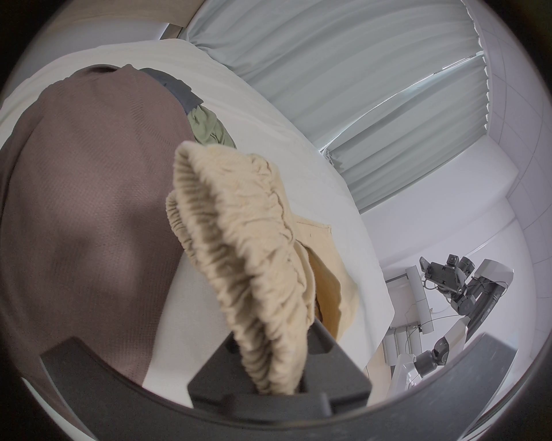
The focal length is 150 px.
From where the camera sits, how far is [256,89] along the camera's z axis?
0.843 m

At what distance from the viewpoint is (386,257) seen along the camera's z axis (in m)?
1.720

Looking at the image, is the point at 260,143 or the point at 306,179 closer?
the point at 260,143

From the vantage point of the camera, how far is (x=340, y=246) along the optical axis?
0.491 meters

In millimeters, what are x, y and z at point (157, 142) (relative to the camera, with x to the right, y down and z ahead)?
(-132, -87, 127)

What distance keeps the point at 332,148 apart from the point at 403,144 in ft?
2.747

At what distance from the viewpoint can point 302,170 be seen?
1.848 ft

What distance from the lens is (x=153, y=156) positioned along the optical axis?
11.7 cm

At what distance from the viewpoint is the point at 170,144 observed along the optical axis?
5.80 inches

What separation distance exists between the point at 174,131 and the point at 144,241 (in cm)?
15.3

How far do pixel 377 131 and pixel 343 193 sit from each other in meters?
0.740

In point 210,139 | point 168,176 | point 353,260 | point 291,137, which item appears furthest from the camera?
point 291,137

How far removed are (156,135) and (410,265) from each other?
292.7cm

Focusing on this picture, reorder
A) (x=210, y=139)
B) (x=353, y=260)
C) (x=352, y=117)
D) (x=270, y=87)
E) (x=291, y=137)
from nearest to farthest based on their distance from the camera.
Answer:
(x=210, y=139) → (x=353, y=260) → (x=291, y=137) → (x=270, y=87) → (x=352, y=117)

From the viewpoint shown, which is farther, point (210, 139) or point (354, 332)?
point (354, 332)

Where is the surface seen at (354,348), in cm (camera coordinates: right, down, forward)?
(20.9, 34.0, 28.7)

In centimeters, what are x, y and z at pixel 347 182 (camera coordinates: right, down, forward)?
(88.0, -47.2, 170.7)

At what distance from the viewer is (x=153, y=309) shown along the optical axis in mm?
92

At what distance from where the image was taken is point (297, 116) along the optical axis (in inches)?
41.36

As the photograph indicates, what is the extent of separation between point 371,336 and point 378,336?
120 millimetres

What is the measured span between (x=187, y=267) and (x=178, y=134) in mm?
174

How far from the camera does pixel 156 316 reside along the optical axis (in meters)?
0.093

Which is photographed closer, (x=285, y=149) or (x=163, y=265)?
(x=163, y=265)
